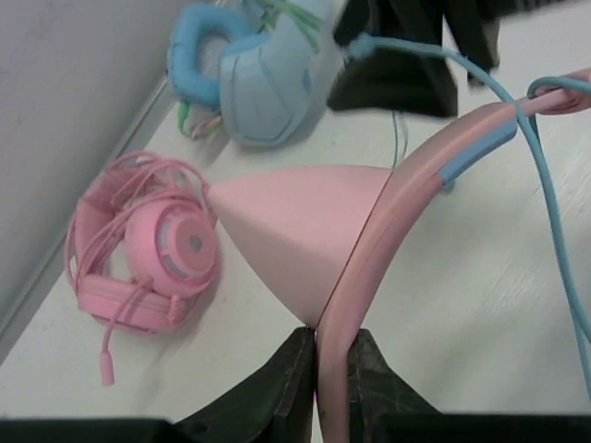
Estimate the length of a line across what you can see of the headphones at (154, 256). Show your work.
Actual size: about 15.1 cm
Edges: (72, 285), (216, 236)
Apparent size = sqrt((216 - 72)^2 + (285 - 236)^2) = 152 px
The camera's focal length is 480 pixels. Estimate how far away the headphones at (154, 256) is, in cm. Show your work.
Distance = focal length * actual size / apparent size = 480 * 15.1 / 152 = 47.7 cm
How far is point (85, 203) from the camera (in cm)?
54.1
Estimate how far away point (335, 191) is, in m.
0.121
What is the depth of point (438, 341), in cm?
45.3
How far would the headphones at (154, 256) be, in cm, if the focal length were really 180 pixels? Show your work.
Distance = focal length * actual size / apparent size = 180 * 15.1 / 152 = 17.9 cm
